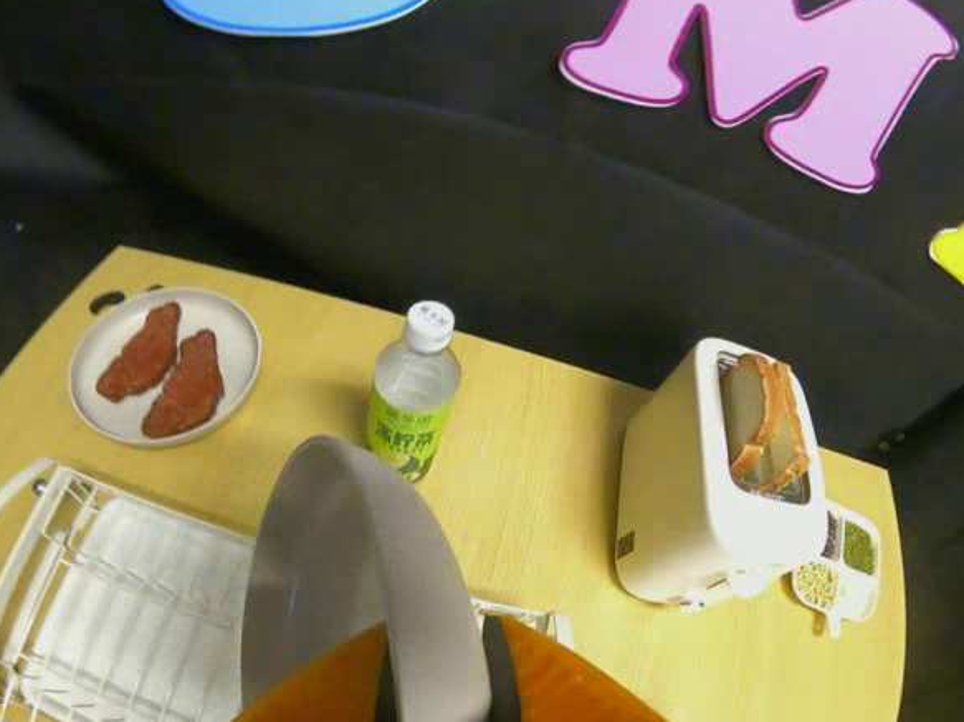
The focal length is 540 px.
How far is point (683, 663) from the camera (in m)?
0.407
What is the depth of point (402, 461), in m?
0.405
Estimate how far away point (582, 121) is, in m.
0.409
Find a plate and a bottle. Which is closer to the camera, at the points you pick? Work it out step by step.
Plate: at (217, 314), depth ≈ 51.2 cm
Bottle: at (415, 364), depth ≈ 33.9 cm
Depths: 33.9 < 51.2
Answer: bottle
